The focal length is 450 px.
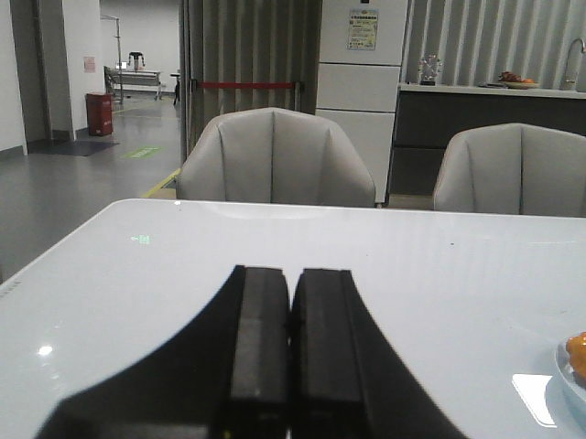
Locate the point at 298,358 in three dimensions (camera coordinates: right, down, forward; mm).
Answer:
(1, 29, 83)

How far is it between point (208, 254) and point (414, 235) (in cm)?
36.7

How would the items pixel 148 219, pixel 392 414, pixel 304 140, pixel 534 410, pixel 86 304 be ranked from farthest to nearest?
pixel 304 140, pixel 148 219, pixel 86 304, pixel 534 410, pixel 392 414

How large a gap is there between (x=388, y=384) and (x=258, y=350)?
0.024 m

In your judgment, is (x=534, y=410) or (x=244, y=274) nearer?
(x=244, y=274)

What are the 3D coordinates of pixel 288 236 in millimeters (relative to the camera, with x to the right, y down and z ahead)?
(-9, 64, 773)

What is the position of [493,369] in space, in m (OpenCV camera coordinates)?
(0.195, 0.166, 0.442)

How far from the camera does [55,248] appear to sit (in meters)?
0.679

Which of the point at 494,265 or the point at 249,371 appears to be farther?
the point at 494,265

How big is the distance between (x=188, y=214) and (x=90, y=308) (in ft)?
1.177

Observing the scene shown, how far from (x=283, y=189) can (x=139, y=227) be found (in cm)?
51.5

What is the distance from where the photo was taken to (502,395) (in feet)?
1.329

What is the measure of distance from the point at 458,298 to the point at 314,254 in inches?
8.61

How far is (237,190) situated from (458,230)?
0.586m

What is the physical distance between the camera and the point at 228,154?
1.193 metres

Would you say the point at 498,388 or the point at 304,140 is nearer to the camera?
the point at 498,388

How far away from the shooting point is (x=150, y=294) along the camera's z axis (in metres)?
0.555

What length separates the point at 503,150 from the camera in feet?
3.692

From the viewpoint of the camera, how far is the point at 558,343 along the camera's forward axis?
0.490 m

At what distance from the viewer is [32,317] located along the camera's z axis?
0.493 metres

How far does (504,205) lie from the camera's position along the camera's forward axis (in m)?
1.113

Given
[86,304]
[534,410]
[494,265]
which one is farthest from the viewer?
[494,265]

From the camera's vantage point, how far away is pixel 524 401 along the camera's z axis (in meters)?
0.398
